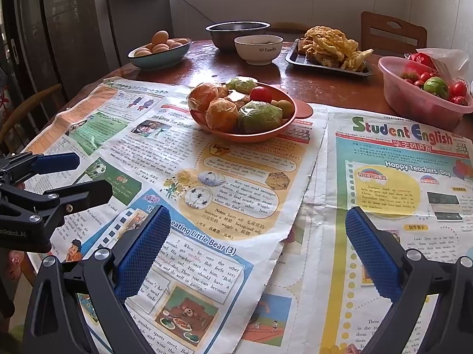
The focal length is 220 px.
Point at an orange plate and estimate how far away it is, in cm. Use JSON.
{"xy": [300, 110], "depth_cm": 27.8}
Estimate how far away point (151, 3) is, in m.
0.892
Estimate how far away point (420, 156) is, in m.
0.242
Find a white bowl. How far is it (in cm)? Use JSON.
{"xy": [256, 49], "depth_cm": 43.7}
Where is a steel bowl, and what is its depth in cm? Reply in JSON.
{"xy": [223, 33], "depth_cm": 52.3}
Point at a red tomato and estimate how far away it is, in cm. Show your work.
Location: (260, 94)
Opposite edges: (250, 92), (271, 95)
Span in the image = √((271 - 250)² + (95 - 92)²) = 21 px
Actual span ≈ 2.8 cm
Depth = focal length × actual span / span in the image = 220 × 2.8 / 21 = 29.3 cm
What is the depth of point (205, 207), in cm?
19.7
